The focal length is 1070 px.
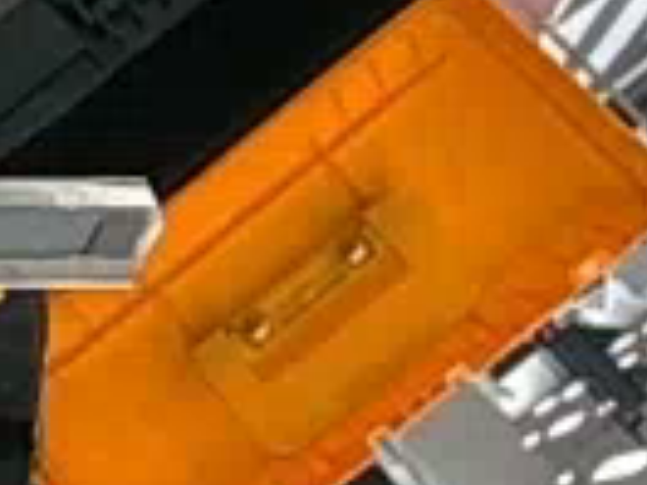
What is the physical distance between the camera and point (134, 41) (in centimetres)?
41.9

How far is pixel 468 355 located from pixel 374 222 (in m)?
0.09

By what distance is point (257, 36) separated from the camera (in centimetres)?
59.8

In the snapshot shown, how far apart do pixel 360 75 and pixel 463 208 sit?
0.10 meters

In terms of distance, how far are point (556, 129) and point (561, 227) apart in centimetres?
5.7

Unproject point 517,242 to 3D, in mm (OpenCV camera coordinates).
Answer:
(99, 0, 605)

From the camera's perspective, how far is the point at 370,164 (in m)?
0.63

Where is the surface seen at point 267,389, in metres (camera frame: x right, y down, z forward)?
(-0.033, 0.080, 0.590)

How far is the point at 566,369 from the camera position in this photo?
28.024 feet

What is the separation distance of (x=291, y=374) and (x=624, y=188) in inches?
7.89

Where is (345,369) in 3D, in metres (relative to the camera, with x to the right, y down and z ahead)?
(0.009, 0.069, 0.591)

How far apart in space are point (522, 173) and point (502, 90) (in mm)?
52

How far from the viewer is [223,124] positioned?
590 mm

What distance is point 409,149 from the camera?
63.0 centimetres

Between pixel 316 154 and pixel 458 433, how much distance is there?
7.20 meters

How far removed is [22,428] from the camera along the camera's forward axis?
0.34m

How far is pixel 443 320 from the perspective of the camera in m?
0.59

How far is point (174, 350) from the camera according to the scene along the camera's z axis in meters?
0.60
